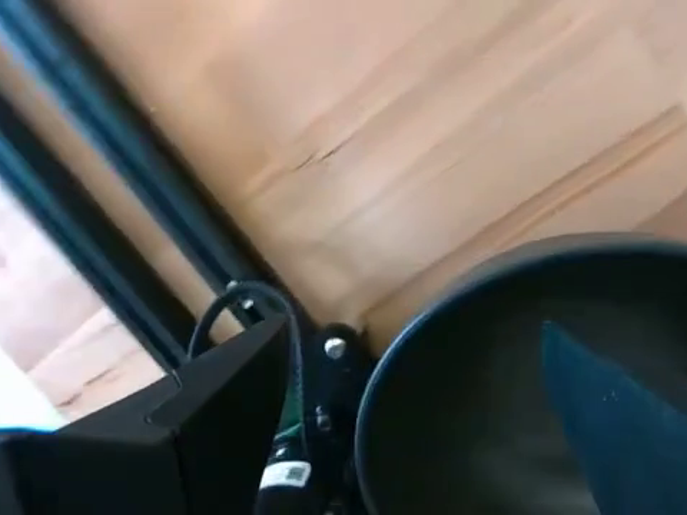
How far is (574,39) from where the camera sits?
17.0cm

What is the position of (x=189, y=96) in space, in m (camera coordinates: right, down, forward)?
(-0.070, -0.074, 0.220)

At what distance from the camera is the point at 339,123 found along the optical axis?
0.674ft

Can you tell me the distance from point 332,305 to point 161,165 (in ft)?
0.341

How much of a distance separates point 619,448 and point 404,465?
4.77 inches

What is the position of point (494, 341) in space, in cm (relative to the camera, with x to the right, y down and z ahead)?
(5.9, 3.3, 17.6)

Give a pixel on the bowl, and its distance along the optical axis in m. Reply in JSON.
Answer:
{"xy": [473, 394], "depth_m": 0.187}

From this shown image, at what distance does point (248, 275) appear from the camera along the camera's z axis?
22.7 centimetres

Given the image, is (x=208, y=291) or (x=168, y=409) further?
(x=208, y=291)

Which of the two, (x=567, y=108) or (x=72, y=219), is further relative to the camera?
(x=72, y=219)

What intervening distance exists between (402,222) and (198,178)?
0.102 metres

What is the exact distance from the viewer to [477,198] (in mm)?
199

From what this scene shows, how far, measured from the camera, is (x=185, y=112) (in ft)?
0.732

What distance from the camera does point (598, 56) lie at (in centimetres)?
17.0

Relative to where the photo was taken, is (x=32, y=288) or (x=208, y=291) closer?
(x=208, y=291)

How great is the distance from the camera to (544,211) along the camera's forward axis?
0.632 feet

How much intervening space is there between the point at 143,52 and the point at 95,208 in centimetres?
8.0

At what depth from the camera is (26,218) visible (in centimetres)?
25.7
